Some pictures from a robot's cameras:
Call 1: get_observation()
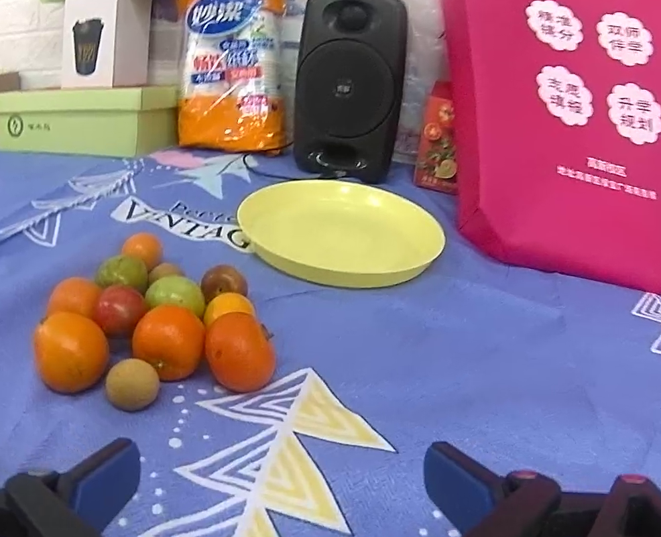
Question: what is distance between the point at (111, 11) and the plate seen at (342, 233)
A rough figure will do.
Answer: About 46 cm

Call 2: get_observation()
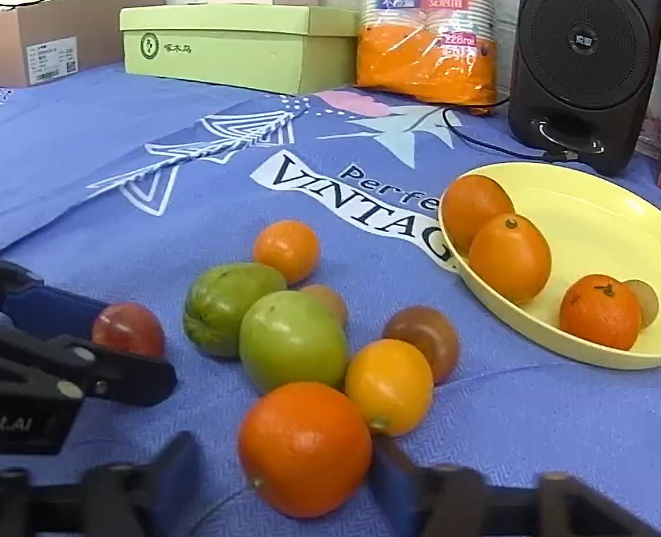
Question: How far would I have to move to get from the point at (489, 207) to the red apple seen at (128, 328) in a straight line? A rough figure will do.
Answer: About 19 cm

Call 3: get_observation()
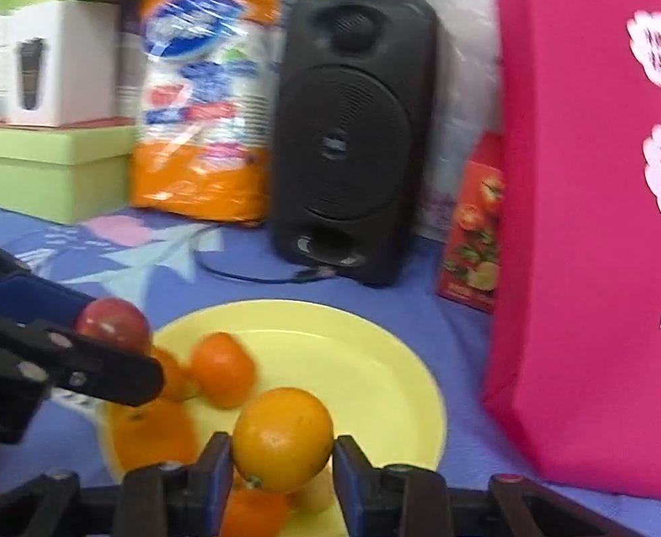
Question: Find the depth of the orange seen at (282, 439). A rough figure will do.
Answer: About 12 cm

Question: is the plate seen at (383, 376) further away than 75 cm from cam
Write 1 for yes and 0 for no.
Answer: 0

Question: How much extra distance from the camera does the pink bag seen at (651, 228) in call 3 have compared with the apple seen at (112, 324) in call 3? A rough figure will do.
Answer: About 9 cm

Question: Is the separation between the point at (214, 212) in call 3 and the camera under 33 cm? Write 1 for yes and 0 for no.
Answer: 0

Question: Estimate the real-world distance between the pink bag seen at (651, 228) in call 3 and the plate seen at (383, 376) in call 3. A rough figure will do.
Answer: About 19 cm

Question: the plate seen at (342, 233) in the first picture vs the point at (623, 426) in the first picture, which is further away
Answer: The plate seen at (342, 233) in the first picture

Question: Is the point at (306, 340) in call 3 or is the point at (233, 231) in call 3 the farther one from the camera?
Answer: The point at (233, 231) in call 3

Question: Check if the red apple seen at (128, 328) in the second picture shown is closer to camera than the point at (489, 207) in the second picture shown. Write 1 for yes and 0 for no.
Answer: 1

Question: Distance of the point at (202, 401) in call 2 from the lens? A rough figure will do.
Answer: About 17 cm

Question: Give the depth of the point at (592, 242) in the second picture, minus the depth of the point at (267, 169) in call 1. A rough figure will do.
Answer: -30 cm

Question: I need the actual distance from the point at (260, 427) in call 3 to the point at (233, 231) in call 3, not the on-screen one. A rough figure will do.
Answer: About 36 cm

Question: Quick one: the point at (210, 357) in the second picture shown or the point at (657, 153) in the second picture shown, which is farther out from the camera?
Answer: The point at (657, 153) in the second picture shown

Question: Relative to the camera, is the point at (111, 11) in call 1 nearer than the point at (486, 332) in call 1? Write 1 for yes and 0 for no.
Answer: 0

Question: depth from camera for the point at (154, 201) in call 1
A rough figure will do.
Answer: About 48 cm

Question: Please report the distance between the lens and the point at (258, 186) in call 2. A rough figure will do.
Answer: About 31 cm

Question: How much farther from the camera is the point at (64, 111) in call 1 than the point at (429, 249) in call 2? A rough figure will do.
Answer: 32 cm

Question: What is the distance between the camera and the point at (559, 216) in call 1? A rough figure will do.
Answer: About 44 cm

